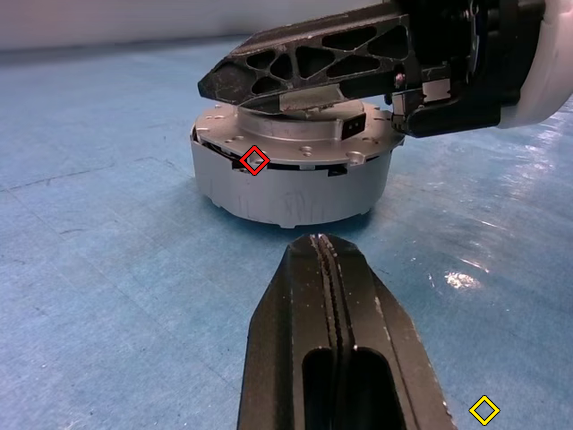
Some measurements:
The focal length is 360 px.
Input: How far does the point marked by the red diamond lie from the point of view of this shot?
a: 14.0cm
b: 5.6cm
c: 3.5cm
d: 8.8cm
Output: a: 14.0cm
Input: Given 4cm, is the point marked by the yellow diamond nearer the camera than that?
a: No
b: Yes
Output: a: No
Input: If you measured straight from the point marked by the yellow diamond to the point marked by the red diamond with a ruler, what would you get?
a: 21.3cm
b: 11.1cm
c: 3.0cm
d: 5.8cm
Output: b: 11.1cm
